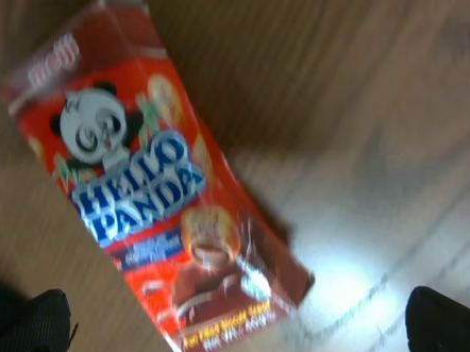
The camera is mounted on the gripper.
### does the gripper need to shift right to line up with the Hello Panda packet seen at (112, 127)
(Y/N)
N

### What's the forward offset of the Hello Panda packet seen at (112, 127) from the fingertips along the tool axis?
5.4cm

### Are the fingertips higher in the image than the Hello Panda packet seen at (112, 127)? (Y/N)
N

